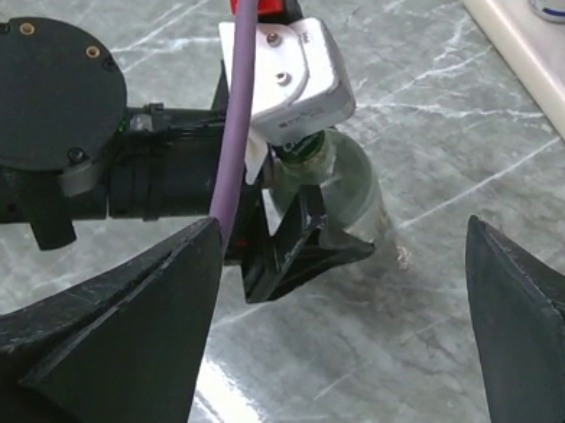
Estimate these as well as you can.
closest to cam between pixel (289, 90) and pixel (564, 58)? Pixel (289, 90)
Is pixel (464, 42) at less than 30 centimetres from the camera? No
Give me the range from the camera to pixel (467, 107). (Unit: centimeters) No need to be exact. Don't use digits. Forty-four centimetres
Tell me the distance from the viewpoint to pixel (406, 26). (Unit: centimeters) No need to be exact. Don't use digits. Forty-eight centimetres
